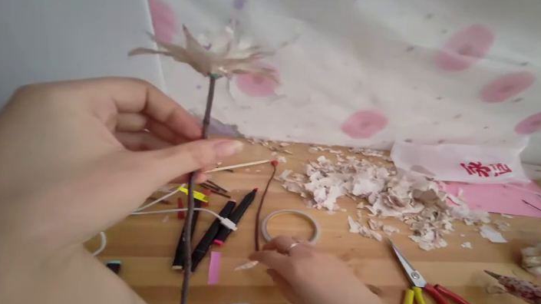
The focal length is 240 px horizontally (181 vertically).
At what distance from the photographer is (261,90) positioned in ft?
1.57

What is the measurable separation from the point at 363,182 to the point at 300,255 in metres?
0.27

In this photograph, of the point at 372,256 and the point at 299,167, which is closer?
the point at 372,256

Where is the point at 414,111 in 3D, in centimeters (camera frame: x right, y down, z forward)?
(29.9, -10.6, 52.0)

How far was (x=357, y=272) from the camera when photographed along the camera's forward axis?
297 mm

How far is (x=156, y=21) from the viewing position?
40.3 cm

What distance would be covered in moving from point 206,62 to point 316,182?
13.54 inches

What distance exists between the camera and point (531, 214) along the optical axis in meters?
0.46

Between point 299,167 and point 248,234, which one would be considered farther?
point 299,167

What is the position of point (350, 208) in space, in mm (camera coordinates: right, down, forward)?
(143, 133, 407)

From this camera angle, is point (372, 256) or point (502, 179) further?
point (502, 179)

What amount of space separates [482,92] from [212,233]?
0.59 meters

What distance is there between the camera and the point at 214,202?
0.39 m

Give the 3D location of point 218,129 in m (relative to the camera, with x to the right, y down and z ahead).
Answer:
(-0.108, -0.058, 0.544)

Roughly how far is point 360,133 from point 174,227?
0.45 m

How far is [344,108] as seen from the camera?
0.51 metres

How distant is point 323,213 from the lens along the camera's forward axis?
1.270ft

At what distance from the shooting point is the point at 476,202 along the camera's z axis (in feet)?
1.55

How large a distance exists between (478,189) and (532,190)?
148mm

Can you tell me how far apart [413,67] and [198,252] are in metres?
0.51

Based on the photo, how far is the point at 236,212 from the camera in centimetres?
36.2
